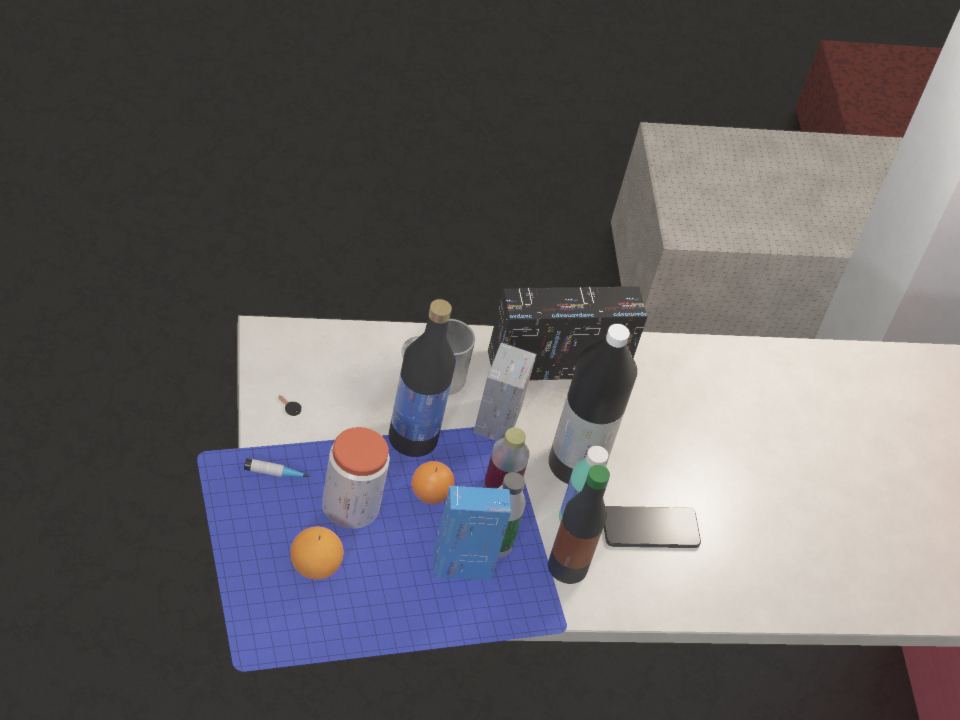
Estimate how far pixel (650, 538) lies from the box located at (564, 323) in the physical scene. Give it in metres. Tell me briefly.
0.35 m or so.
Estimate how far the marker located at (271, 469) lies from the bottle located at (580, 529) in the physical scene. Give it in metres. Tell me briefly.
0.47 m or so.
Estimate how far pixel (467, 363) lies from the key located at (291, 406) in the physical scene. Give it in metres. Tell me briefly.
0.28 m or so.
